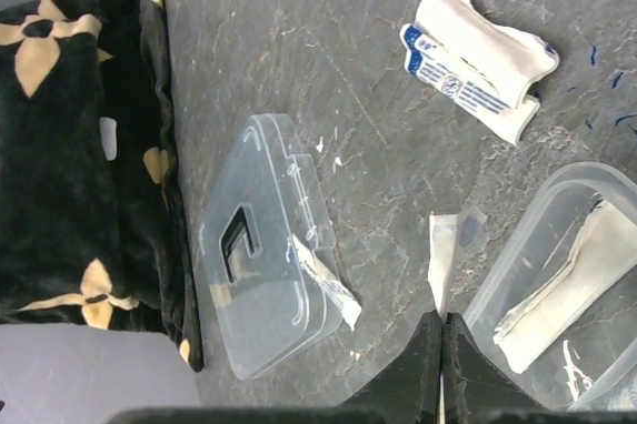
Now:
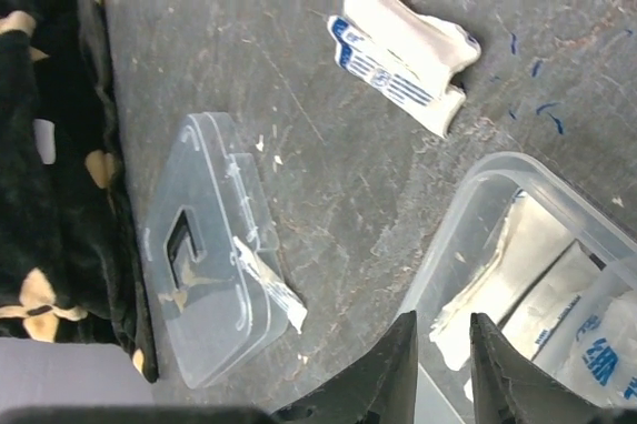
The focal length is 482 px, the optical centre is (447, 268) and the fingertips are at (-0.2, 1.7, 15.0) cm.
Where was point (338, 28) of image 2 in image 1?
[411, 36]
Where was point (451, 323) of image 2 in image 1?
[517, 327]
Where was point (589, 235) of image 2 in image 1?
out of view
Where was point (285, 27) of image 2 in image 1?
[351, 33]
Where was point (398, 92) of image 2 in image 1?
[470, 100]
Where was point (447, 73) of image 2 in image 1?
[525, 84]
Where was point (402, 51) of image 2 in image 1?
[476, 60]
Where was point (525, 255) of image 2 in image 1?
[600, 263]
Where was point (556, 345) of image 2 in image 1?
[634, 352]
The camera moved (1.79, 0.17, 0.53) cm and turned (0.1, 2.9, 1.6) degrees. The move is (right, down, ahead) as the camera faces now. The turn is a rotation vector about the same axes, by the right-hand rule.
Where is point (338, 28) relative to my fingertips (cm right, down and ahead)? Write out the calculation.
Match in image 1: (411, 36)
Lens distortion: small
Corrected for the turn = (411, 36) rotated by (-0.1, -2.9, -1.6) degrees = (380, 37)
Shift in x = 380 - 338 = 42 px
Pixels from centre = 380 - 447 = -67 px
Depth = (focal length · move right - pixels from centre · move ahead) / shift = (482 · 1.79 - (-67) · 0.53) / 42 = (862.78 - (-35.51)) / 42 = 898.29 / 42 = 21.4 cm
Right of the camera ≈ -4.9 cm
Down from the camera ≈ -10.8 cm
From the fingertips = (right, down, depth) - fingertips = (-4.9, -10.8, 21.4) - (-0.2, 1.7, 15.0) = (-4.7, -12.5, 6.4) cm
If I closed now, would that point be between the fingertips? no
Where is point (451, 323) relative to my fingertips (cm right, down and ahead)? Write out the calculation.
Match in image 1: (517, 327)
Lens distortion: small
Corrected for the turn = (517, 327) rotated by (-0.1, -2.9, -1.6) degrees = (494, 326)
Shift in x = 494 - 451 = 43 px
Pixels from centre = 494 - 447 = 47 px
Depth = (focal length · move right - pixels from centre · move ahead) / shift = (482 · 1.79 - 47 · 0.53) / 43 = (862.78 - 24.91) / 43 = 837.87 / 43 = 19.5 cm
Right of the camera = (x - centre x) · depth / focal length = (451 - 447) · 19.5 / 482 = 0.2 cm
Down from the camera = (y - centre y) · depth / focal length = (323 - 268) · 19.5 / 482 = 2.2 cm
From the fingertips = (right, down, depth) - fingertips = (0.2, 2.2, 19.5) - (-0.2, 1.7, 15.0) = (0.4, 0.5, 4.5) cm
If I closed now, would that point be between the fingertips? no
